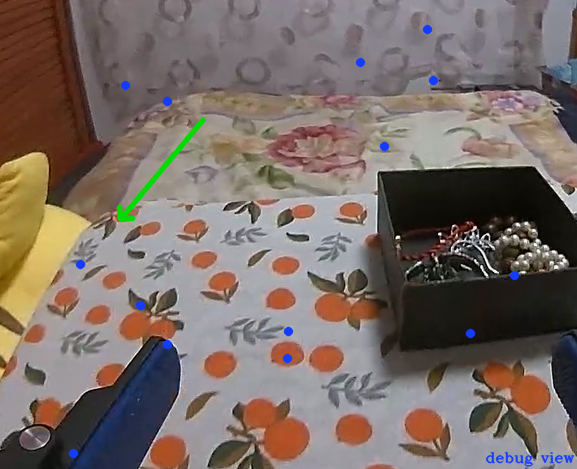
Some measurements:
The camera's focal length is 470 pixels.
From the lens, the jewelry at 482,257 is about 313 mm away.
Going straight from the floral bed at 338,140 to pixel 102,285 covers 952 mm.
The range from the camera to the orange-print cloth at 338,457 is 221 mm.
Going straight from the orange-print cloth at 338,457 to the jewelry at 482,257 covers 178 mm.
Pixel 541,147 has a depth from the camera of 1067 mm.
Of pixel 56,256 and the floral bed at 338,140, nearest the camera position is pixel 56,256.
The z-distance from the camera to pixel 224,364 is 281 mm.
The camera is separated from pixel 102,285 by 353 mm.
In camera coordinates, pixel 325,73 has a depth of 2096 mm.
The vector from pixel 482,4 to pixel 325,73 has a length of 823 mm.
